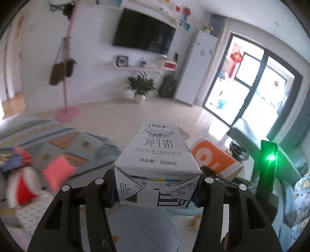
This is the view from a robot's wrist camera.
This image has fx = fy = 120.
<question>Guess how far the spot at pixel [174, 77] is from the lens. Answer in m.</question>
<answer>2.46</answer>
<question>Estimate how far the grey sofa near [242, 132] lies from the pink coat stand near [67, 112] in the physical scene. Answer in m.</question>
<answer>2.37</answer>
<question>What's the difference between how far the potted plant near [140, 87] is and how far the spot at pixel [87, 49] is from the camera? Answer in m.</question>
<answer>0.69</answer>
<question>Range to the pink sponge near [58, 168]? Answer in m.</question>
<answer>0.14</answer>
